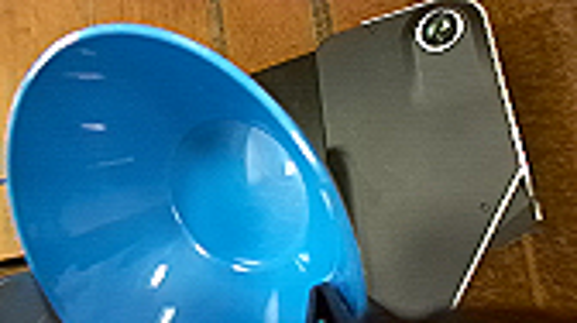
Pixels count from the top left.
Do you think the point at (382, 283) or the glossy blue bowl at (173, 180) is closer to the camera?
The glossy blue bowl at (173, 180)
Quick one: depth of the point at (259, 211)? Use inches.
6.3 inches
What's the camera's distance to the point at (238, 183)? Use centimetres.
16.3 centimetres
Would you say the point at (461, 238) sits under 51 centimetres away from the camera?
Yep
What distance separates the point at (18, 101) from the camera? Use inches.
4.9 inches
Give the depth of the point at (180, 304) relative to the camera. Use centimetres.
16.6 centimetres
